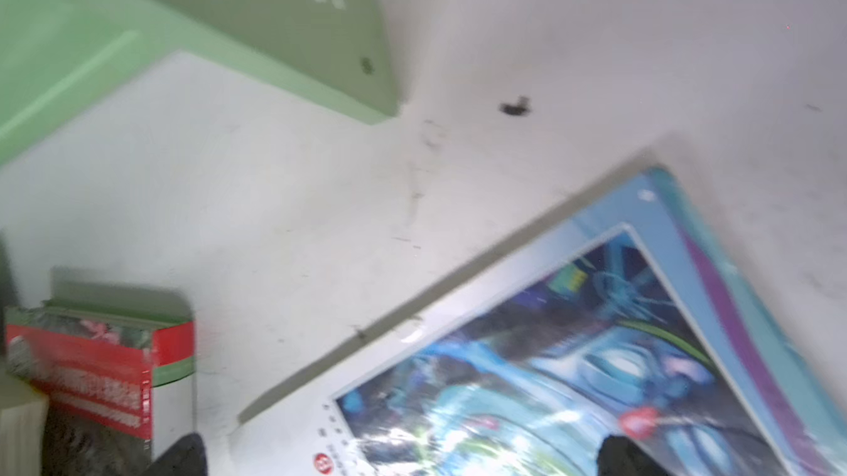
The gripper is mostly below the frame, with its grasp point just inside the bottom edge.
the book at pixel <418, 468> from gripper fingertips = 12.9 centimeters
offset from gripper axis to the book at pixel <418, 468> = 1.0 centimeters right, 10.7 centimeters down
